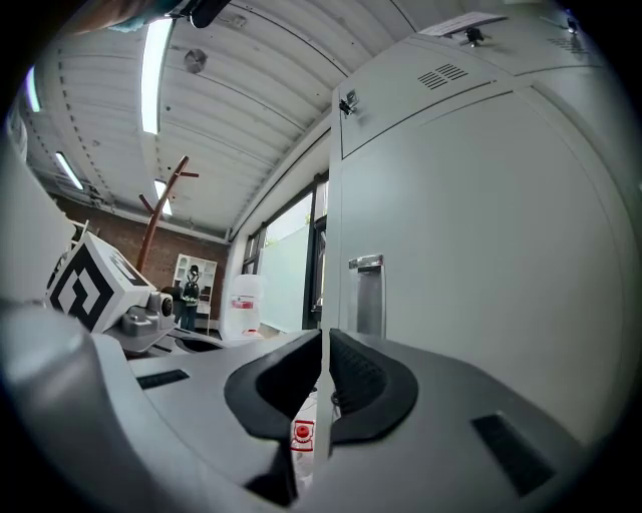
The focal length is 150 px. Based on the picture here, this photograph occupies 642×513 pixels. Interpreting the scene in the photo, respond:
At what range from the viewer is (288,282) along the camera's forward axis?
1732 millimetres

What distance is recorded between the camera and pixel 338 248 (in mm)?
189

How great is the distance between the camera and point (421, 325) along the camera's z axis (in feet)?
0.327

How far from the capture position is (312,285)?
1.304m

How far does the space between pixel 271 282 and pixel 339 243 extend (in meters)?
2.080

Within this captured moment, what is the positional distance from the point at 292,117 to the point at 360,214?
181.4 cm

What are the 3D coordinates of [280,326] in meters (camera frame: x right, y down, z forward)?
(-0.508, 0.837, 1.670)

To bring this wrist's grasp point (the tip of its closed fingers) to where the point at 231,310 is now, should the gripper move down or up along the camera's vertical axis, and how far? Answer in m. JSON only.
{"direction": "down", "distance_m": 0.375}

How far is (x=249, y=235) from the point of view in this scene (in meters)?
3.472

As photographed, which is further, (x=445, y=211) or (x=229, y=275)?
(x=229, y=275)

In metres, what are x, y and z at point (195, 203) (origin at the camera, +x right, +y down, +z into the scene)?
(-2.682, -1.086, 2.535)

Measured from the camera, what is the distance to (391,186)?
14.9 centimetres

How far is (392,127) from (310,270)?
1226 mm

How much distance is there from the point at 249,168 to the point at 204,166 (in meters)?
0.721

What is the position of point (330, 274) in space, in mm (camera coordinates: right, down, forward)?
(9, 23, 189)

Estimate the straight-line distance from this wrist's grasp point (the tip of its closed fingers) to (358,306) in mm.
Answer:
59

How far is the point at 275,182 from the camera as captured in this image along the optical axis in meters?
1.955

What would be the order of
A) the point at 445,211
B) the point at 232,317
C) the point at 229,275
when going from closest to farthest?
the point at 445,211 < the point at 232,317 < the point at 229,275

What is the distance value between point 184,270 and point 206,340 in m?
4.269

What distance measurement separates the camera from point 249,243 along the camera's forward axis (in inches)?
133.87

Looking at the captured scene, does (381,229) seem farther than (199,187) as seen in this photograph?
No

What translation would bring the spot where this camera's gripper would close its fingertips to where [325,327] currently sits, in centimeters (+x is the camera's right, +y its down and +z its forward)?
(1.0, 3.3, 6.6)

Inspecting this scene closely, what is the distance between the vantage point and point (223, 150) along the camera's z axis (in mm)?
1549

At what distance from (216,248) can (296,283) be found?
315.4 cm

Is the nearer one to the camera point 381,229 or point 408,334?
point 408,334

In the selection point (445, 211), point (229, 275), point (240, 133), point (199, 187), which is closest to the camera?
point (445, 211)

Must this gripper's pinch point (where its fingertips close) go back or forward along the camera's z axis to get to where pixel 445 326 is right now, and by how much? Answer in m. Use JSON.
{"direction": "back", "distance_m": 0.020}
